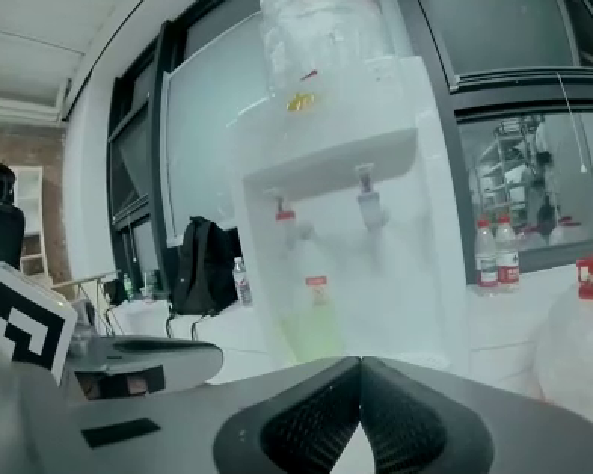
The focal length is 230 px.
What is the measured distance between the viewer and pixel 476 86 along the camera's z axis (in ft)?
1.812

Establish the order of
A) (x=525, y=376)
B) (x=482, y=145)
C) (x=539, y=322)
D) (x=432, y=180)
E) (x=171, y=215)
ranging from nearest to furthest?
(x=432, y=180), (x=525, y=376), (x=539, y=322), (x=482, y=145), (x=171, y=215)

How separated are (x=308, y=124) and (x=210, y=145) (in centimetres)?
119.5

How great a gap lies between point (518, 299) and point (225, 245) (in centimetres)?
118.1

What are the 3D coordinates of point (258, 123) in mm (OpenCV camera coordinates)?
(-57, -157, 308)

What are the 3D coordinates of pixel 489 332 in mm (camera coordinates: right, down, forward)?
(433, 228, 374)

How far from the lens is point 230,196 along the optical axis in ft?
4.057

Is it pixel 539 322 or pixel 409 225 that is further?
pixel 539 322

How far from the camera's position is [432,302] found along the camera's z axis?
0.788 ft

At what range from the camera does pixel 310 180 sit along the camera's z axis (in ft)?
0.996

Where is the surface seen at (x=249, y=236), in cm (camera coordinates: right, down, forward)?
(-6.7, -0.1, 33.4)

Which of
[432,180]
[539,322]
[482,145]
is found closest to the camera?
[432,180]

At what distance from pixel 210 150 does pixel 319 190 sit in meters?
1.191

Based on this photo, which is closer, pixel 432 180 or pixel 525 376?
pixel 432 180

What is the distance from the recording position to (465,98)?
0.583 metres

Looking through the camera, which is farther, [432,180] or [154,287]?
[154,287]

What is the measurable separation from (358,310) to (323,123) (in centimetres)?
24.7

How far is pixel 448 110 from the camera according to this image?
0.617 meters

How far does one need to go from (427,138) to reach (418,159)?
0.026 m

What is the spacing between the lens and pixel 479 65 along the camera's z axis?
552 millimetres

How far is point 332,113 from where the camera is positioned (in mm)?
252

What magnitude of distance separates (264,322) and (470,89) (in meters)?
0.946

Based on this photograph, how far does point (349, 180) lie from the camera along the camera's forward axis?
0.282 meters
